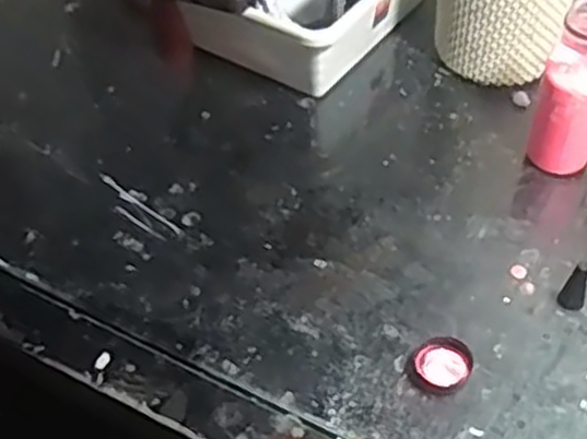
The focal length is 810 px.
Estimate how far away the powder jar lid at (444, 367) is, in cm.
42.4
